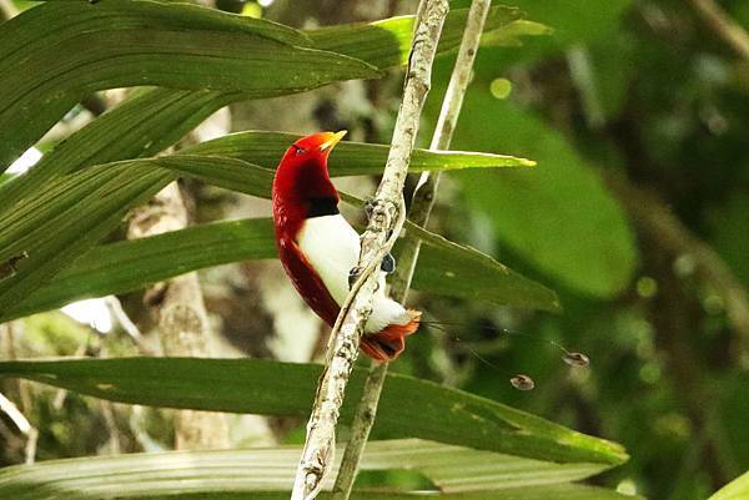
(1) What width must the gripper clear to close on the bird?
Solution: Approx. 0.050 m
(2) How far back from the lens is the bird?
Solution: Approx. 1.079 m
